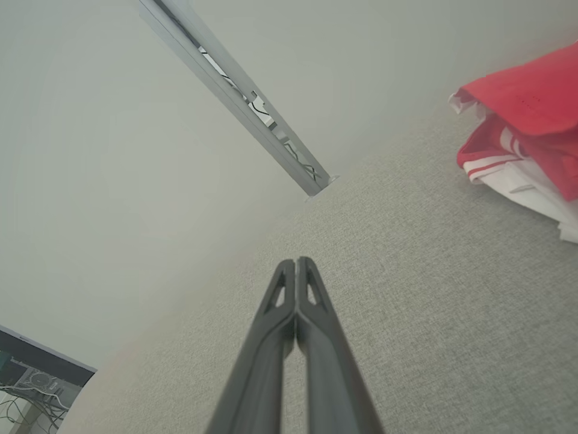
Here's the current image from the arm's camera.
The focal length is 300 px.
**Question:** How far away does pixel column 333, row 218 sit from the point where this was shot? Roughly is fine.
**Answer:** around 13 inches

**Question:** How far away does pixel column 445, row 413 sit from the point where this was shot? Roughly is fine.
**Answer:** around 6 inches

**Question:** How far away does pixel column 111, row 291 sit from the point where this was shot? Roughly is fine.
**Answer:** around 31 inches

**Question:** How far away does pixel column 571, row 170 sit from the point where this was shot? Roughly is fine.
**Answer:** around 5 inches

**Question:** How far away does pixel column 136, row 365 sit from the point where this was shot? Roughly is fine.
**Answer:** around 18 inches

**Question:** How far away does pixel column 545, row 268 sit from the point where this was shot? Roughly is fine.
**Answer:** around 6 inches

